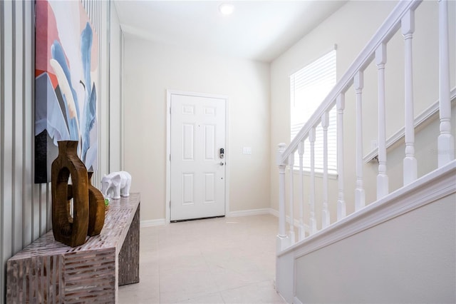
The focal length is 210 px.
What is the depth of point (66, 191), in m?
0.745
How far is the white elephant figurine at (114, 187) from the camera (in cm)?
154.3
